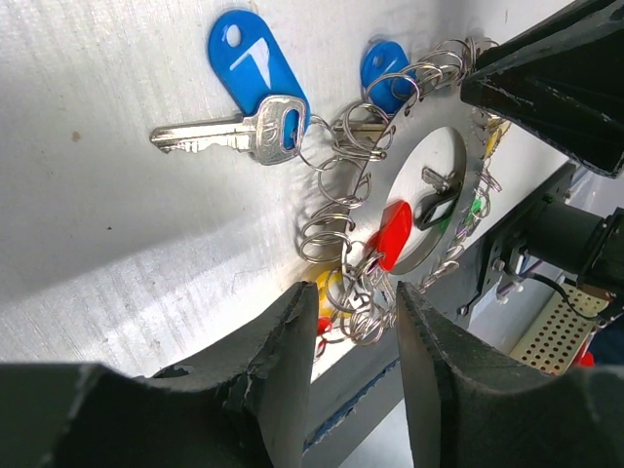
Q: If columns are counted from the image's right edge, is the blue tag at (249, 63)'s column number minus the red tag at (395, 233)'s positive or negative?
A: positive
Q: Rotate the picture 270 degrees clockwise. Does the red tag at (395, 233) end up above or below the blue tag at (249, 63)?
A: above
